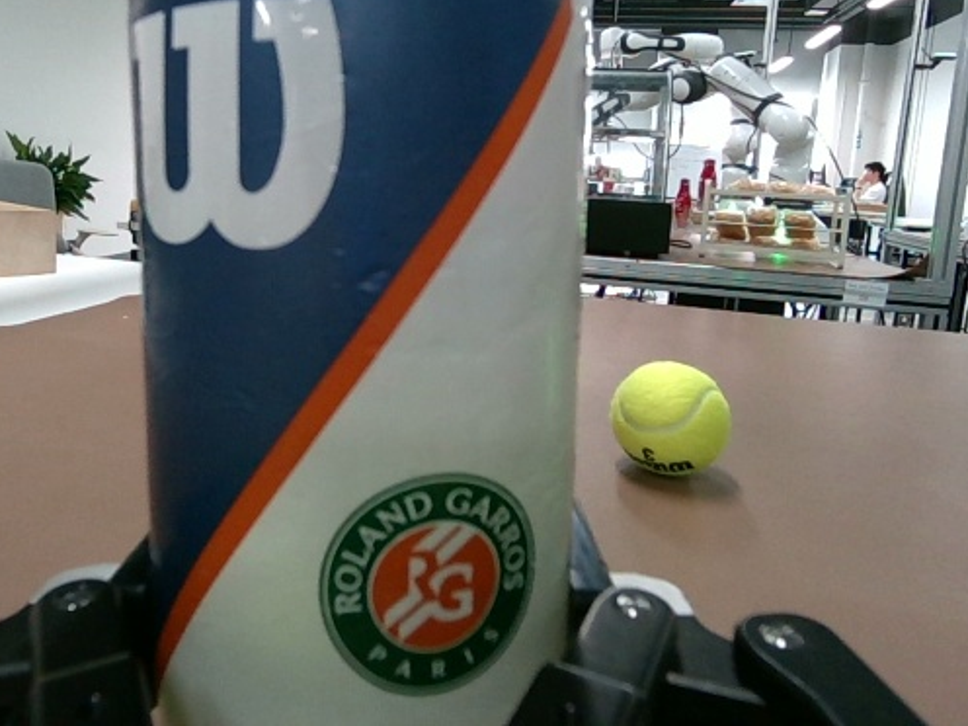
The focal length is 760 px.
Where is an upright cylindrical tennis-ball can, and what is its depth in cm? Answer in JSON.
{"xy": [362, 280], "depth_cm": 9.0}
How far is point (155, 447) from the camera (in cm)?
10.7
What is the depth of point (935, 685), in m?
0.269
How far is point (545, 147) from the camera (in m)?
0.097
